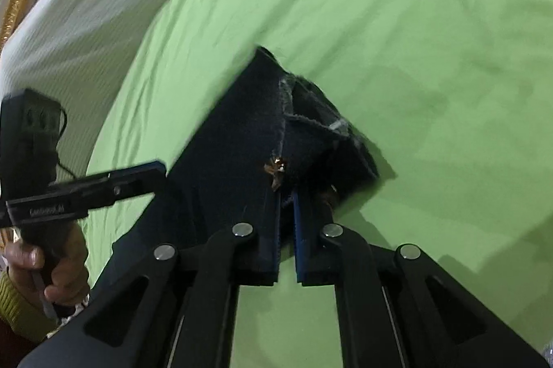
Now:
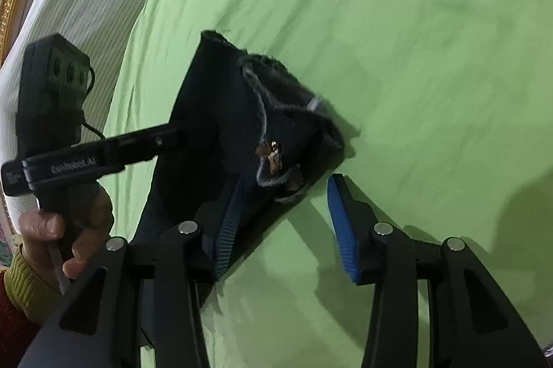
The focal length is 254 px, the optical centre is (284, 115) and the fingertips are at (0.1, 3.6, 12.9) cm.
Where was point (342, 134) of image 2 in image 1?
[376, 163]
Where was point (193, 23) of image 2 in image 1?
[223, 29]
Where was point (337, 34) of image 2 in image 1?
[380, 72]
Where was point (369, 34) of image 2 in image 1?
[410, 79]
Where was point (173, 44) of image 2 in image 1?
[198, 45]
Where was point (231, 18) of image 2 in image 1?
[269, 34]
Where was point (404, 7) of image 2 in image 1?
[445, 61]
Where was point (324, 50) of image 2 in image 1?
[365, 84]
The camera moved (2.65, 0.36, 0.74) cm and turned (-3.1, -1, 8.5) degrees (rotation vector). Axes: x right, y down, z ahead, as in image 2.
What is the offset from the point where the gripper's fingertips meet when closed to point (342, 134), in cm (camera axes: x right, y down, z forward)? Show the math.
In image 1: (376, 163)
Lens distortion: too large to triangulate
Depth ~ 12.4 cm
Right of the camera = (x - centre x) * depth / focal length = (342 - 284) * 12.4 / 254 = 2.8 cm
Down from the camera = (y - centre y) * depth / focal length = (134 - 115) * 12.4 / 254 = 0.9 cm
Offset = (right, down, depth) - fingertips = (2.8, 0.9, 12.4) - (0.1, 3.6, 12.9) = (2.7, -2.7, -0.5) cm
Between the fingers? no
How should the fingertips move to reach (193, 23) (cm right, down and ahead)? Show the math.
In image 1: (223, 29)
Lens distortion: too large to triangulate
Depth ~ 27.3 cm
Right of the camera ~ -10.8 cm
Down from the camera ~ -10.9 cm
Offset = (right, down, depth) - fingertips = (-10.8, -10.9, 27.3) - (0.1, 3.6, 12.9) = (-10.9, -14.5, 14.4) cm
Between the fingers? no
